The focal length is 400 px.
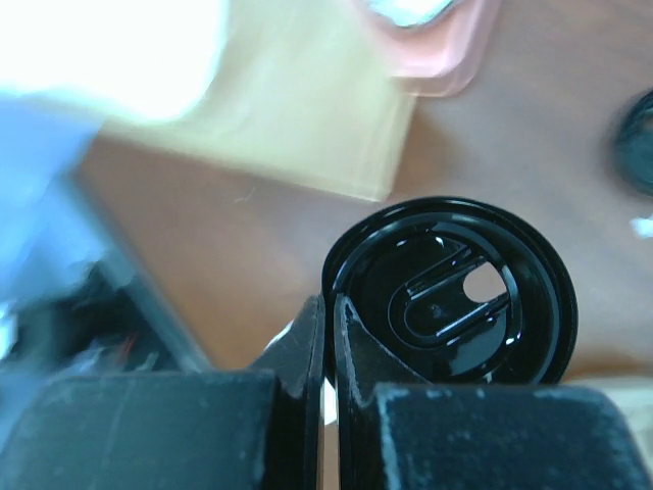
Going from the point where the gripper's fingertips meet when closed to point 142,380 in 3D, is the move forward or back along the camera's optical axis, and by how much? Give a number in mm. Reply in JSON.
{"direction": "back", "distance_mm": 116}

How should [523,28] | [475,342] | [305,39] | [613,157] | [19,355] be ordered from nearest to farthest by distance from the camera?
[475,342] → [305,39] → [613,157] → [523,28] → [19,355]

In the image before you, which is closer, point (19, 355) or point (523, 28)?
point (523, 28)

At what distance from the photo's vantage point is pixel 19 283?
28.87 inches

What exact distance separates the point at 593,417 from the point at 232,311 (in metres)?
0.51

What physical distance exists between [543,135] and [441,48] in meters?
0.13

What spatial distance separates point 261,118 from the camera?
8.56 inches

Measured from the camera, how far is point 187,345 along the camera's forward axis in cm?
54.4

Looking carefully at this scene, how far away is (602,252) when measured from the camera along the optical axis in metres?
0.34

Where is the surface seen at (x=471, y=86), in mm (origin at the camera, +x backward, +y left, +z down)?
(-384, -132, -159)

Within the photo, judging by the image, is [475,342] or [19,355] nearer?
[475,342]

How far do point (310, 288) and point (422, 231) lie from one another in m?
0.32

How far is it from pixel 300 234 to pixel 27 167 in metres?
0.51

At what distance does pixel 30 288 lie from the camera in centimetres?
71.9

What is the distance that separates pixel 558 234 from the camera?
1.156ft

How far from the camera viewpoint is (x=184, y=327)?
1.809 feet

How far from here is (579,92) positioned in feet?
1.13

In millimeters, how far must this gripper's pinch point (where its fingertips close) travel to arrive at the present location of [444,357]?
52

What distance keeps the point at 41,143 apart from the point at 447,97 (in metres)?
0.63

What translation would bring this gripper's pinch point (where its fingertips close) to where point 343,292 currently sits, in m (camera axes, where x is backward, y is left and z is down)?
(-0.002, -0.005, -0.002)

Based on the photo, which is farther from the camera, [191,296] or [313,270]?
[191,296]

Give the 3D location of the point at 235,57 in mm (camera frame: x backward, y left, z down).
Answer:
(-191, 48, -93)

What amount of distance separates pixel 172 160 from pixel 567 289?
21.25 inches

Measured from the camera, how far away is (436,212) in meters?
0.15

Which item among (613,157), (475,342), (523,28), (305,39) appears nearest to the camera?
(475,342)

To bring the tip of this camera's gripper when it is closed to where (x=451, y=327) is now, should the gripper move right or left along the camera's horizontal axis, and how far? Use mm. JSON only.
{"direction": "right", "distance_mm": 48}

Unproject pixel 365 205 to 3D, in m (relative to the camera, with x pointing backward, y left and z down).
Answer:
(-0.434, -0.034, -0.049)
